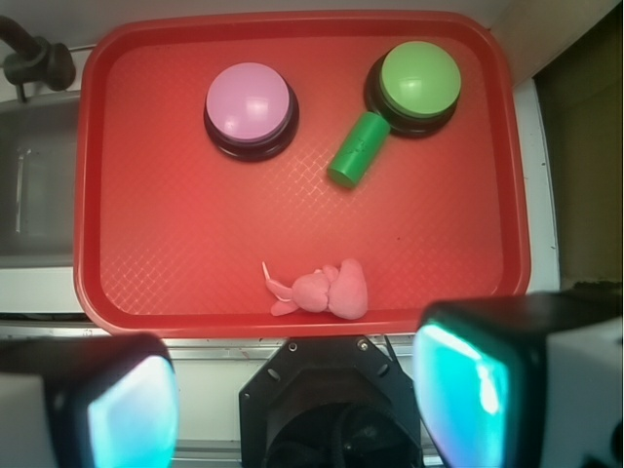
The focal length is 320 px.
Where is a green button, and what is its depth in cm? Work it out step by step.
Pixel: (421, 78)
Edges: (380, 79), (460, 79)
Span in the image = 460 - 380 = 80 px
Real span ≈ 7.1 cm
Distance = focal length · real span / span in the image = 320 · 7.1 / 80 = 28.4 cm
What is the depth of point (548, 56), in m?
0.25
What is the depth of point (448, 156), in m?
0.30
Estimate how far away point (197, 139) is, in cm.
30.3
